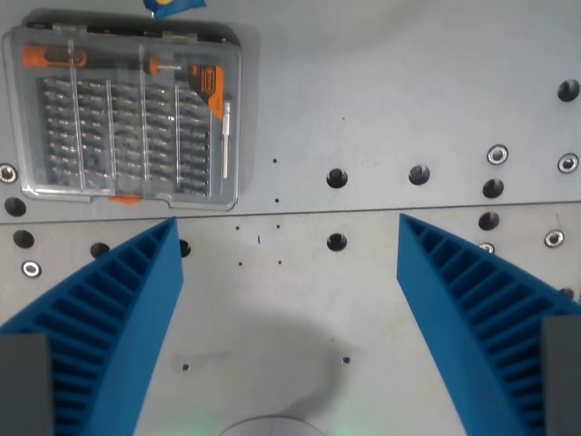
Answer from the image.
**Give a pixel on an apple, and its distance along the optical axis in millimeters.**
I can't answer that: there isn't an apple in the photo.

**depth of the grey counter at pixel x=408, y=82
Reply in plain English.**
From where the picture was taken, the grey counter at pixel x=408, y=82 is about 433 mm away.

